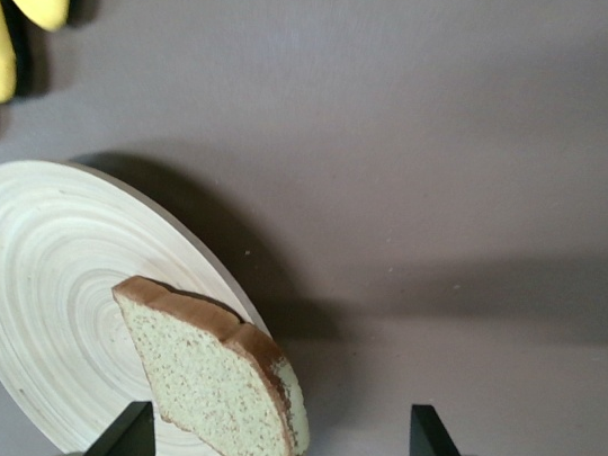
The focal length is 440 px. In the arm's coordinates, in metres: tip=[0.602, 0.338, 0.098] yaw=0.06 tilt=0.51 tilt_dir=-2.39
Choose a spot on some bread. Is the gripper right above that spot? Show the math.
Bread: at (223, 382)
Where the gripper would land: (362, 294)
Error right in the picture ≈ -0.059 m
Error up in the picture ≈ -0.039 m
Picture right, in the arm's axes = (cos(yaw), sin(yaw)) = (cos(0.06), sin(0.06)) = (0.998, 0.060)
Picture up, in the arm's axes = (-sin(yaw), cos(yaw)) = (-0.060, 0.998)
Move = error right × picture right + error up × picture up = -0.059 × (0.998, 0.060) + (-0.039) × (-0.060, 0.998) = (-0.057, -0.042) m
Target = tip + move = (0.602, 0.338) + (-0.057, -0.042) = (0.545, 0.296) m
Distance to move = √((-0.057)² + (-0.042)²) = 0.071 m
Lined up (within 0.02 m)? 0.071 ≥ 0.02, so no
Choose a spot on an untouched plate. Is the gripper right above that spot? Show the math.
Untouched plate: at (47, 233)
Where the gripper would land: (362, 294)
Error right in the picture ≈ -0.217 m
Error up in the picture ≈ 0.013 m
Picture right, in the arm's axes = (cos(yaw), sin(yaw)) = (cos(0.06), sin(0.06)) = (0.998, 0.060)
Picture up, in the arm's axes = (-sin(yaw), cos(yaw)) = (-0.060, 0.998)
Move = error right × picture right + error up × picture up = -0.217 × (0.998, 0.060) + 0.013 × (-0.060, 0.998) = (-0.217, 0.000) m
Target = tip + move = (0.602, 0.338) + (-0.217, 0.000) = (0.385, 0.338) m
Distance to move = √((-0.217)² + 0.000²) = 0.217 m
Lined up (within 0.02 m)? 0.217 ≥ 0.02, so no
